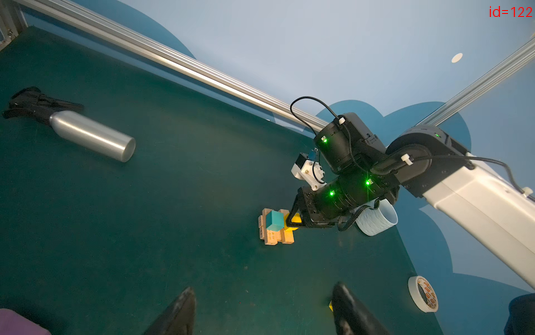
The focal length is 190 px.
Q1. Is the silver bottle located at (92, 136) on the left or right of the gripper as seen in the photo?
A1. left

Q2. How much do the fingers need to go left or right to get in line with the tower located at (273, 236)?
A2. right by 2.5 cm

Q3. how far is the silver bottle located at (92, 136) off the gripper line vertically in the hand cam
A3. up by 1.7 cm

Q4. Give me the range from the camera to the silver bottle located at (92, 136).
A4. 30.9 cm

